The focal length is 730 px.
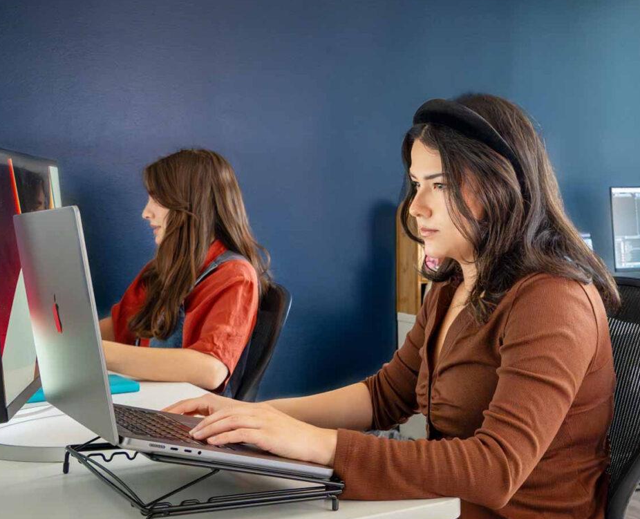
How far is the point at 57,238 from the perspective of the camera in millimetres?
869

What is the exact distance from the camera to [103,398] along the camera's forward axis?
0.80 metres

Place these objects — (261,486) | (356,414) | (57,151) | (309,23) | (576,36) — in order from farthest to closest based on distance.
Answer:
(576,36) > (309,23) > (57,151) > (356,414) > (261,486)

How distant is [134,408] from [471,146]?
63 cm

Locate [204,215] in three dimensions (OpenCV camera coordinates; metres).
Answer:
(-0.33, -0.12, 2.10)

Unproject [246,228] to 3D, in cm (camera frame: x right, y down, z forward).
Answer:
(-22, -9, 218)

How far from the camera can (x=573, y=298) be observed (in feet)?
3.37

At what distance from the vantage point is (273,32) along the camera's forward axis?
3163 millimetres

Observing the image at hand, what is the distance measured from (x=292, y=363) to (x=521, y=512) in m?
2.27

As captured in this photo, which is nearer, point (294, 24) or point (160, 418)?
point (160, 418)

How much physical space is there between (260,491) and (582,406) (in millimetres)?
481

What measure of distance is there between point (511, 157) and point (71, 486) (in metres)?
0.78

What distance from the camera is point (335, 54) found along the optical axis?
10.9 feet

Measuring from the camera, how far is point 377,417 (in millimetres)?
1368

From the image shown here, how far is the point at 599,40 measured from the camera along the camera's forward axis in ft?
13.2

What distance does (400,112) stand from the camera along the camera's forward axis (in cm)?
348

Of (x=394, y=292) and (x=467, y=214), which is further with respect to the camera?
(x=394, y=292)

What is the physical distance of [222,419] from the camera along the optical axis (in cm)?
89

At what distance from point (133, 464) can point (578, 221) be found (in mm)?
3426

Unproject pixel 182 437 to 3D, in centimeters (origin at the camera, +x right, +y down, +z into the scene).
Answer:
(-16, 21, 87)

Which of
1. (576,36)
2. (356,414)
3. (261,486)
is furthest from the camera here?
(576,36)

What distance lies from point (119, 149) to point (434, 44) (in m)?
1.63

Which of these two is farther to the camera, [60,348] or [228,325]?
[228,325]
